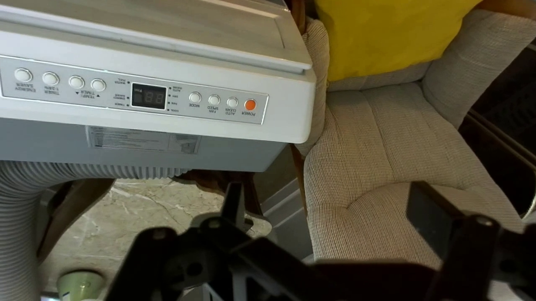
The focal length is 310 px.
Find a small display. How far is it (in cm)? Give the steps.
Location: (149, 96)
Edge pixels: (147, 107), (149, 85)
Size in pixels = sqrt((149 - 147)**2 + (107 - 85)**2) = 22 px
Physical size ~ 2.9 cm
Distance from the camera = focal length * physical size / size in pixels = 310 * 2.9 / 22 = 40.9 cm
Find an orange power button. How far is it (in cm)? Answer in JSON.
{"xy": [250, 104], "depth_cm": 44.2}
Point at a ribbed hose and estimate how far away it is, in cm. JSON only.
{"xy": [16, 233], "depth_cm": 76.6}
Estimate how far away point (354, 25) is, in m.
0.709
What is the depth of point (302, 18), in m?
0.630
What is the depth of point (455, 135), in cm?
95.7
